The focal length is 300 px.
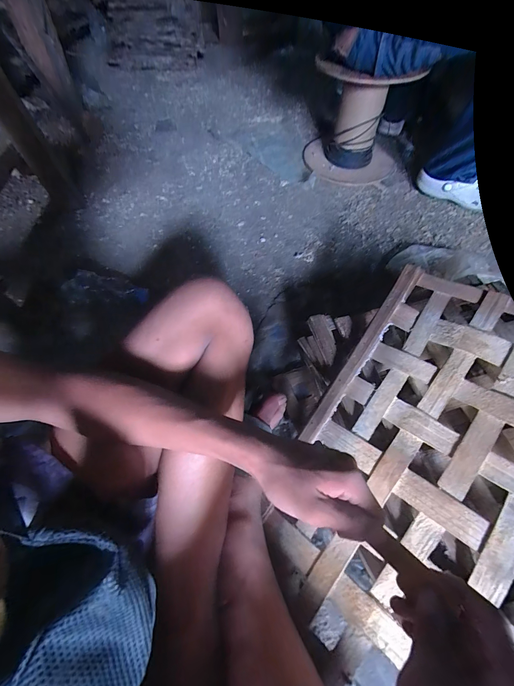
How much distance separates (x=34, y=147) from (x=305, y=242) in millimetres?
694

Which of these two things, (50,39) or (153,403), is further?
(50,39)

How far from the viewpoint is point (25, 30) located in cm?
80.3

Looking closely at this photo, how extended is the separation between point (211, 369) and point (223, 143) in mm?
947

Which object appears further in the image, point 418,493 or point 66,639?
point 418,493

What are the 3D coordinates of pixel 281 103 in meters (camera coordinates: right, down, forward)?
(0.094, -0.931, 1.172)

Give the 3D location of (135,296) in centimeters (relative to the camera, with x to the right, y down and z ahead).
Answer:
(-25.2, -9.6, 62.7)

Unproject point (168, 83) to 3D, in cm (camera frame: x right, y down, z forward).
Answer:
(-41.7, -122.7, 142.4)

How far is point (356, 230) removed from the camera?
0.816m

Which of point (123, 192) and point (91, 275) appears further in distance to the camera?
point (123, 192)

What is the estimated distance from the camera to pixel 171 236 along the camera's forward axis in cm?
79.3

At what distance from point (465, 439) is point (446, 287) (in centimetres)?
23.0

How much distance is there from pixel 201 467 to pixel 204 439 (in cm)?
7.7

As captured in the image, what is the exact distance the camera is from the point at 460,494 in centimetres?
35.5

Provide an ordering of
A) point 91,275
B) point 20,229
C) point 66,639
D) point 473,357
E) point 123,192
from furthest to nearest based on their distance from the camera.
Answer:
1. point 123,192
2. point 20,229
3. point 91,275
4. point 473,357
5. point 66,639

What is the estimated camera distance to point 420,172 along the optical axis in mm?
893

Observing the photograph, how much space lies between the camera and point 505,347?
40.4 cm

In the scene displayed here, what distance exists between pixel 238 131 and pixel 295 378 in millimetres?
1014

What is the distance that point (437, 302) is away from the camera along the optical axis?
1.529 feet

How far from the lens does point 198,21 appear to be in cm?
130.9

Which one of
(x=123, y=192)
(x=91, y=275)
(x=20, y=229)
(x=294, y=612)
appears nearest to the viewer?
(x=294, y=612)

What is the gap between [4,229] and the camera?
2.493 ft

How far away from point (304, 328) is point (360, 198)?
50.8cm
